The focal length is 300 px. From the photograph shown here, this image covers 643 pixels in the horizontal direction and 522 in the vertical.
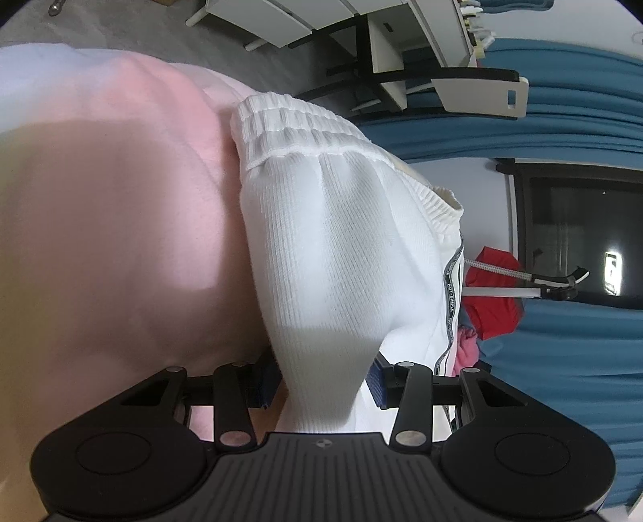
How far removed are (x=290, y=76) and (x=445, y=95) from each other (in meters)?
0.691

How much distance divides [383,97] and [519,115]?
610 millimetres

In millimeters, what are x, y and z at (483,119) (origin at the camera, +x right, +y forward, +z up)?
(900, 1342, 898)

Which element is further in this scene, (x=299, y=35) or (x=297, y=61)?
(x=297, y=61)

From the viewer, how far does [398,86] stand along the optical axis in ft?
3.791

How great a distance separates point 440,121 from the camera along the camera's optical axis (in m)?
1.470

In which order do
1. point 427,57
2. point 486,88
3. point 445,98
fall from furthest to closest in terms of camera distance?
point 427,57 > point 445,98 > point 486,88

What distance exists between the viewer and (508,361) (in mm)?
1546

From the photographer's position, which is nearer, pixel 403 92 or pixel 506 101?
pixel 506 101

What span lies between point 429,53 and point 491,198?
3.170ft

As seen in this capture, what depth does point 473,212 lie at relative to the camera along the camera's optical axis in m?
1.592

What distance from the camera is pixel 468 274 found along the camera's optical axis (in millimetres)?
1367

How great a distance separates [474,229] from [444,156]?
464mm

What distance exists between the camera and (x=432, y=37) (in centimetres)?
82.7

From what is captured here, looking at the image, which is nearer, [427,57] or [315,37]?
[315,37]

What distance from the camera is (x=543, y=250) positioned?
58.28 inches

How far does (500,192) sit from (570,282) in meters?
0.783

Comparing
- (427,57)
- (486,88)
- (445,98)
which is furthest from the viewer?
(427,57)

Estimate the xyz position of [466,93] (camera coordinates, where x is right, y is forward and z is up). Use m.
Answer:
(0.556, 0.910, 0.721)

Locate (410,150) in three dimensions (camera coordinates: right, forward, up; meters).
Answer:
(0.520, 1.625, 0.767)

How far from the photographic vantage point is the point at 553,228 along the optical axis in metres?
1.439

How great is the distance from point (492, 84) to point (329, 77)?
0.946 meters

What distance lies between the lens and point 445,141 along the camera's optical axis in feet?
4.979
